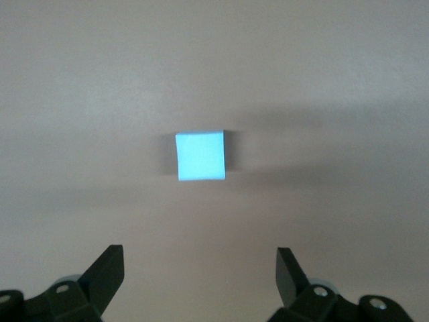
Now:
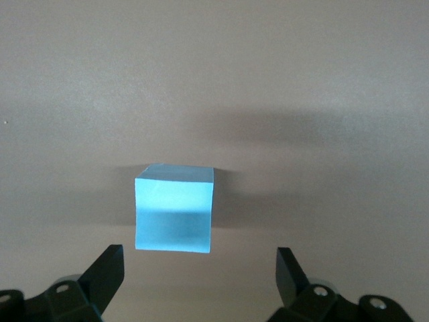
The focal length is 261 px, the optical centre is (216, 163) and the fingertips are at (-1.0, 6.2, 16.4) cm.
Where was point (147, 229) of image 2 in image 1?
[185, 166]
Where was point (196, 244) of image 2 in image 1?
[215, 173]
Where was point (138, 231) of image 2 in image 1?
[180, 168]
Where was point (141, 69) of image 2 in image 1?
[170, 68]
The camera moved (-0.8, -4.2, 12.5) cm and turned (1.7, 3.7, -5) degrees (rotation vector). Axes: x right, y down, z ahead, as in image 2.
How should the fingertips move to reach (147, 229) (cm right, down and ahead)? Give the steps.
Match in image 1: (185, 166)
Lens distortion: small
With the camera's turn undone = (185, 166) rotated by (-1.7, -3.7, 5) degrees = (167, 170)
Disparity in y = 170 - 229 = -59 px
Pixels from centre = 170 - 163 = 7 px
Depth = (focal length * move down - pixels from centre * move ahead) / disparity = (261 * (-4.2) - 7 * 12.5) / (-59) = (-1096.2 - 87.5) / (-59) = -1183.7 / (-59) = 20.1 cm
Right of the camera = (x - centre x) * depth / focal length = (147 - 216) * 20.1 / 261 = -5.3 cm
Down from the camera = (y - centre y) * depth / focal length = (229 - 163) * 20.1 / 261 = 5.1 cm
Offset = (right, down, depth) - fingertips = (-5.3, 5.1, 20.1) - (-1.0, 6.2, 16.4) = (-4.3, -1.1, 3.7) cm
Between the fingers? no
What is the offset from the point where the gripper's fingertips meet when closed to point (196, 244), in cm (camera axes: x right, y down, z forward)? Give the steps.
Match in image 1: (215, 173)
Lens distortion: small
With the camera's turn undone = (215, 173) rotated by (-1.7, -3.7, 5) degrees = (197, 180)
Disparity in y = 180 - 244 = -64 px
Pixels from centre = 180 - 163 = 17 px
Depth = (focal length * move down - pixels from centre * move ahead) / disparity = (261 * (-4.2) - 17 * 12.5) / (-64) = (-1096.2 - 212.5) / (-64) = -1308.7 / (-64) = 20.4 cm
Right of the camera = (x - centre x) * depth / focal length = (196 - 216) * 20.4 / 261 = -1.6 cm
Down from the camera = (y - centre y) * depth / focal length = (244 - 163) * 20.4 / 261 = 6.3 cm
Offset = (right, down, depth) - fingertips = (-1.6, 6.3, 20.4) - (-1.0, 6.2, 16.4) = (-0.6, 0.1, 4.0) cm
Between the fingers? no
